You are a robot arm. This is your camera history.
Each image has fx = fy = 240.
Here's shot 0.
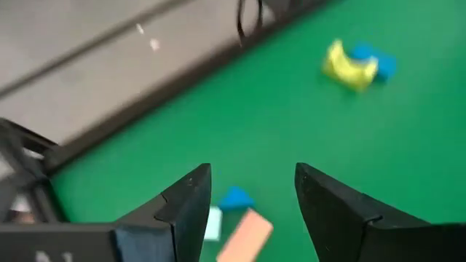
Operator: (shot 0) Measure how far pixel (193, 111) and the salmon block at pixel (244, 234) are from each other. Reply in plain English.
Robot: A straight line from pixel (193, 111) to the salmon block at pixel (244, 234) would be 6.1 inches long.
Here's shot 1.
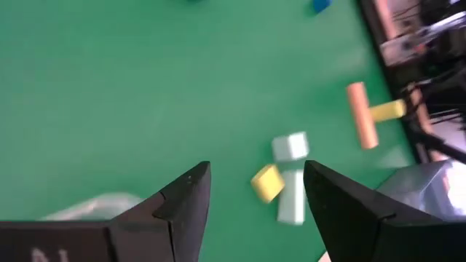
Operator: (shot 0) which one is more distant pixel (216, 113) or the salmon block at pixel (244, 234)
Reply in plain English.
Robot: Between the salmon block at pixel (244, 234) and pixel (216, 113), the one that lies farther from the camera is pixel (216, 113).
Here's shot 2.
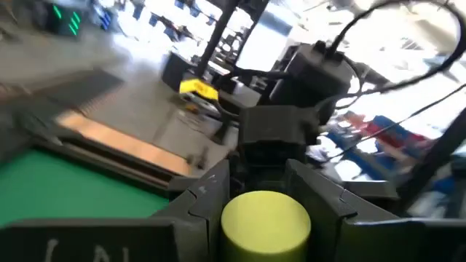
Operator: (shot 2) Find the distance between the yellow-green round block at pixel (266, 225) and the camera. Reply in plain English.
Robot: The distance between the camera and the yellow-green round block at pixel (266, 225) comes out to 2.9 inches.
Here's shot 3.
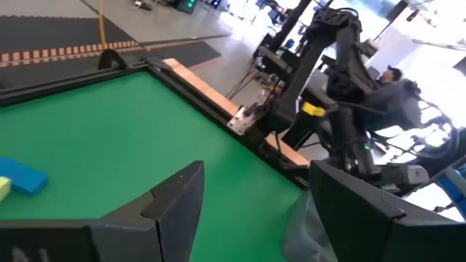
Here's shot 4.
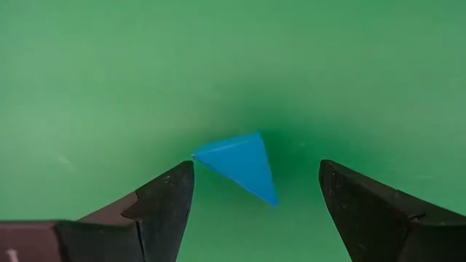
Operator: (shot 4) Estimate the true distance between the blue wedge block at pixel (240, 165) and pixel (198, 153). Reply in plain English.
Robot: The real-world distance between the blue wedge block at pixel (240, 165) and pixel (198, 153) is approximately 0.7 inches.
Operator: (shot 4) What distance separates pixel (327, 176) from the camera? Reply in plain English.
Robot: The camera is separated from pixel (327, 176) by 3.8 inches.
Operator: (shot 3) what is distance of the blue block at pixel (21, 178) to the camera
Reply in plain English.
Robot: The picture puts the blue block at pixel (21, 178) at a depth of 11.7 inches.
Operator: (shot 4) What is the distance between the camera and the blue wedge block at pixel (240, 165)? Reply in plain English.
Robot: Measured from the camera, the blue wedge block at pixel (240, 165) is 4.1 inches away.
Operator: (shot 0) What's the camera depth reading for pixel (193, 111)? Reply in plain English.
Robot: Pixel (193, 111) lies at roughly 11.6 inches from the camera.
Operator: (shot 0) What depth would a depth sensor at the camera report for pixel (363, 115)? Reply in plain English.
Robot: The z-distance from the camera to pixel (363, 115) is 11.4 inches.
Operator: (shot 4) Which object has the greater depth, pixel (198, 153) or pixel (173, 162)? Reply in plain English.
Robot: In terms of distance to the camera, between pixel (198, 153) and pixel (173, 162) the larger belongs to pixel (173, 162).
